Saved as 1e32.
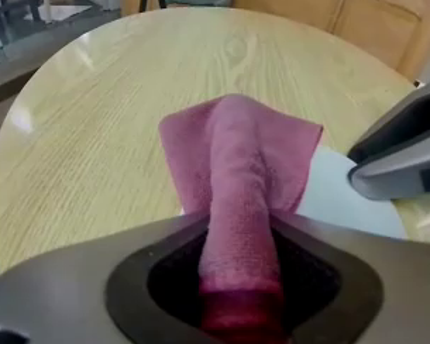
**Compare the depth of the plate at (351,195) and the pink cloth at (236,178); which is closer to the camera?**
The pink cloth

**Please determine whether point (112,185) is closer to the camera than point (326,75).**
Yes

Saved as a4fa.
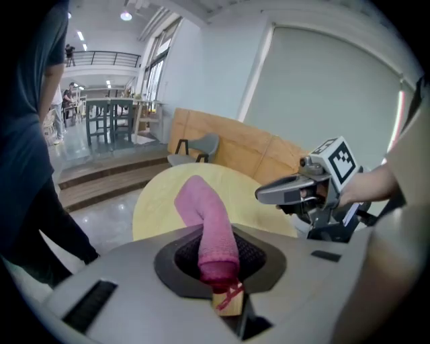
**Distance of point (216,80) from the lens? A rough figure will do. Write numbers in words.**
One thousand fifty-six millimetres

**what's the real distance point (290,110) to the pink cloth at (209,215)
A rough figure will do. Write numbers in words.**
One thousand two hundred ninety millimetres

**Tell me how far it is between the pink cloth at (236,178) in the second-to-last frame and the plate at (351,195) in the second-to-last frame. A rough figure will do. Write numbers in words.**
One hundred four millimetres

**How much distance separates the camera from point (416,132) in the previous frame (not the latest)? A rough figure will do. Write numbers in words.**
One hundred thirty millimetres

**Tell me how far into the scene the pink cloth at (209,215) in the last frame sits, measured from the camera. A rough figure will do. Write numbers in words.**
Ninety-five millimetres

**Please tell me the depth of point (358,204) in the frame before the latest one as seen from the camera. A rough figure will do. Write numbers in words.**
One hundred forty-six millimetres

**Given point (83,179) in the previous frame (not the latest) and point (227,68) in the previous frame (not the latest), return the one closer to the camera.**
Point (83,179) in the previous frame (not the latest)

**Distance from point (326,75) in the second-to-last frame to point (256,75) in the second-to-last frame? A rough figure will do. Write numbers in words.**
One hundred fourteen millimetres

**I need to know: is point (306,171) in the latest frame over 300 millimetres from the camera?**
No

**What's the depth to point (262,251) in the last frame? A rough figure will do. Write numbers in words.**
Fifty-four millimetres

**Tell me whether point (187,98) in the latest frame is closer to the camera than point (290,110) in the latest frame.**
No

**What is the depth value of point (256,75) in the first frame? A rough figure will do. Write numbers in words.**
Two hundred thirty-four millimetres

